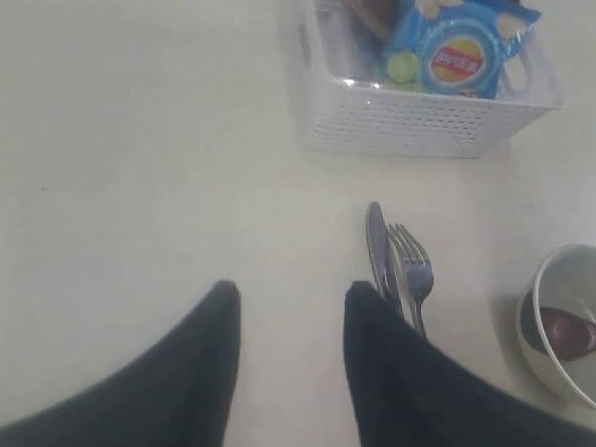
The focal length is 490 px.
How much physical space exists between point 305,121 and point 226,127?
0.074 meters

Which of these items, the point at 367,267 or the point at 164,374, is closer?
the point at 164,374

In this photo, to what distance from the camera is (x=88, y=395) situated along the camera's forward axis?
0.223ft

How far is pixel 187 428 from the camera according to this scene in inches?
2.47

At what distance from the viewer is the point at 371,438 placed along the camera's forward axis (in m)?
0.093

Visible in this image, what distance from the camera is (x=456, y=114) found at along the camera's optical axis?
0.392 meters

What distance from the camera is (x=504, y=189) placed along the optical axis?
47.9 centimetres

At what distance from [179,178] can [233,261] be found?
0.078 meters

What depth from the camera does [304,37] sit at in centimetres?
44.2

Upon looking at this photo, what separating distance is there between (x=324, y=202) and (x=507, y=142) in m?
0.231

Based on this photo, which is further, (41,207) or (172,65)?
(172,65)

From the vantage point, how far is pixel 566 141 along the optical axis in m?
0.541

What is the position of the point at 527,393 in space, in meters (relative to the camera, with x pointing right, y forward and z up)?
(0.173, 0.385, -0.127)

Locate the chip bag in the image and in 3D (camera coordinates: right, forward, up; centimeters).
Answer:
(449, 51), at (11.7, 37.6, 13.2)

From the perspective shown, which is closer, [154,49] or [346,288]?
[346,288]

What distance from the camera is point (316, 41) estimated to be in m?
0.386

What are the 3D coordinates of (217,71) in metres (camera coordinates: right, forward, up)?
(-0.072, 0.439, 0.137)

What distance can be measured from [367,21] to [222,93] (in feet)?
0.449
